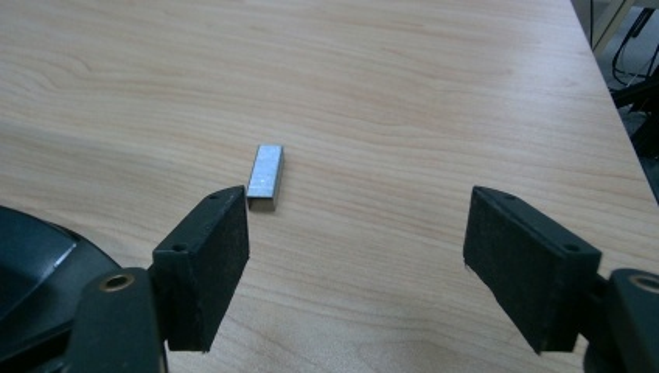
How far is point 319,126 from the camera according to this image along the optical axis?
0.199m

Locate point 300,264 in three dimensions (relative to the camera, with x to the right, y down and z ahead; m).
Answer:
(-0.011, 0.032, 0.137)

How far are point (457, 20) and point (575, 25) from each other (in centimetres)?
10.7

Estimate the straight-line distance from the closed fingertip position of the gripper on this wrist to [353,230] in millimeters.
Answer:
39

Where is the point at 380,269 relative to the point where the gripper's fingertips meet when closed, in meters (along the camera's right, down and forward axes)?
(0.012, 0.027, 0.024)

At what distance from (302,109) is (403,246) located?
0.361 ft

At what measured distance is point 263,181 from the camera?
0.155 meters

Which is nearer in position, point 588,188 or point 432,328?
point 432,328

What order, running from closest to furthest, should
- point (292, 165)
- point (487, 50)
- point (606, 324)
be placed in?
point (606, 324) → point (292, 165) → point (487, 50)

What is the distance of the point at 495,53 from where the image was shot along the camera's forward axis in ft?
0.870

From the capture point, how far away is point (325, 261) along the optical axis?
0.453ft

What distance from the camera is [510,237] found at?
0.244 feet

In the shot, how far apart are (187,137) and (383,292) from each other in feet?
0.449

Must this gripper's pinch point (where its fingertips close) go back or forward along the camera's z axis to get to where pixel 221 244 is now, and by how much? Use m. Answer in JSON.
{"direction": "back", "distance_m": 0.036}

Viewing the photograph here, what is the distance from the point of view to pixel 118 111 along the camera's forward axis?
0.679ft

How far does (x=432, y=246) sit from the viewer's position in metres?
0.144

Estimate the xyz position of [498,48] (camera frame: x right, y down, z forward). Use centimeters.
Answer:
(13.7, -11.1, 27.1)

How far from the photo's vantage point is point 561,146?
19.0 centimetres

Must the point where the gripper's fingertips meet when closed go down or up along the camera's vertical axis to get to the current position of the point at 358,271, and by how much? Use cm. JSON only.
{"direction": "down", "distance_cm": 2.8}

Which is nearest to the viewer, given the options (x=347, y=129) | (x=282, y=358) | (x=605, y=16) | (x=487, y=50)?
(x=282, y=358)

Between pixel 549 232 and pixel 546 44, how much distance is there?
0.920 ft

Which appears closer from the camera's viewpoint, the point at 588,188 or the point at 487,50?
the point at 588,188

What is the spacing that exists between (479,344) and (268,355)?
7.3cm

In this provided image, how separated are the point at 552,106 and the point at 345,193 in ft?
0.512

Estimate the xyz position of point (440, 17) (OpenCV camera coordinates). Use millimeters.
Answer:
(104, -157, 314)

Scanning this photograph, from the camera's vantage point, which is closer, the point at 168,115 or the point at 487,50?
the point at 168,115

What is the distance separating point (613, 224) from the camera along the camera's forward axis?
0.503ft
